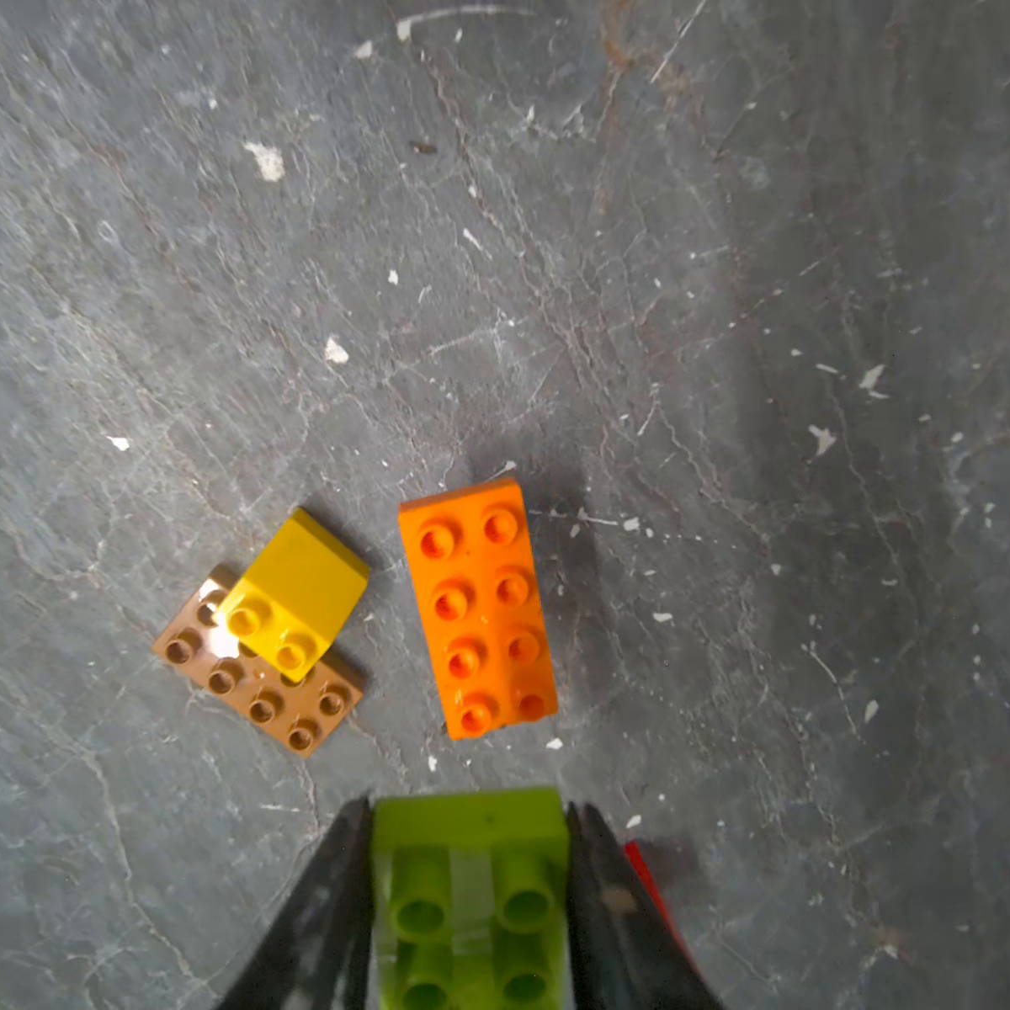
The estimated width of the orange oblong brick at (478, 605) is 1.2 inches.
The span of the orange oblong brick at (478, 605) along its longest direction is 2.4 inches.
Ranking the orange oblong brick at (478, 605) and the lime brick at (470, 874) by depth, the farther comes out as the orange oblong brick.
